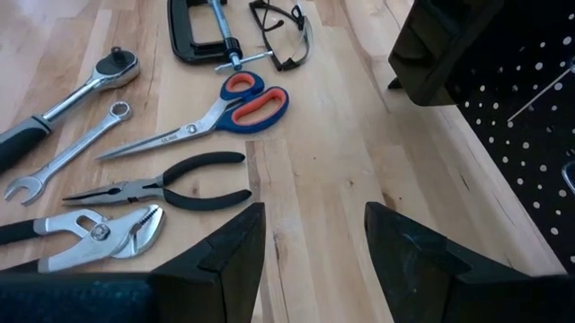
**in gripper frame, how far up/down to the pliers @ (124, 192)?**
2.2 inches down

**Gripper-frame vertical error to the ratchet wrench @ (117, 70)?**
1.6 inches up

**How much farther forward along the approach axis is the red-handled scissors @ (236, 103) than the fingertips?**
8.9 inches

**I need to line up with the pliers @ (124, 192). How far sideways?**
6.0 inches to the left

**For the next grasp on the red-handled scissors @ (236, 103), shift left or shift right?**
Left

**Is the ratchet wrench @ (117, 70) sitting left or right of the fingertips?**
Left

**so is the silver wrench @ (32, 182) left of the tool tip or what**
Yes

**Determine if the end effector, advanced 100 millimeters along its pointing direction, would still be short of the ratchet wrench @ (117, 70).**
Yes

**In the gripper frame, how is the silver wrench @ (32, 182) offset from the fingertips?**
9.1 inches to the left, 1.9 inches down and 5.1 inches forward

